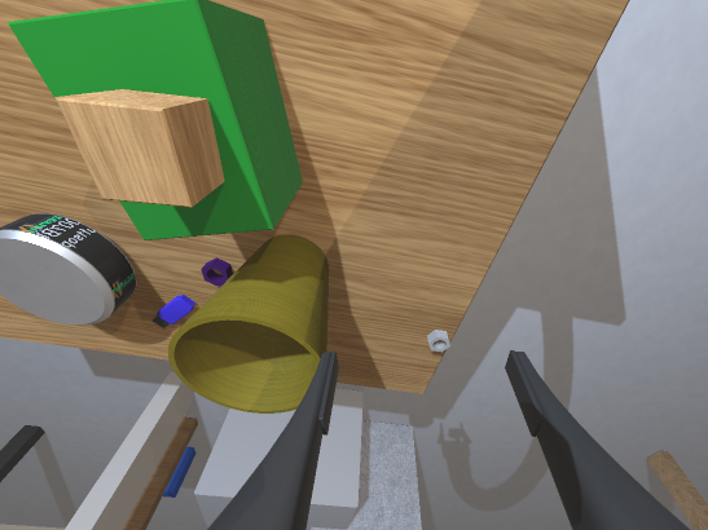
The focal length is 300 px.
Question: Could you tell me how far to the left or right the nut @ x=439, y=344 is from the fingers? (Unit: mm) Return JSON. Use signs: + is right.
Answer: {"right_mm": 41}

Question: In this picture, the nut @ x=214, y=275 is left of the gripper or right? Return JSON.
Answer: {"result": "left"}

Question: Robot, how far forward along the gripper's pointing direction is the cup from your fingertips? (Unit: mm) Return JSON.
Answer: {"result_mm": 72}

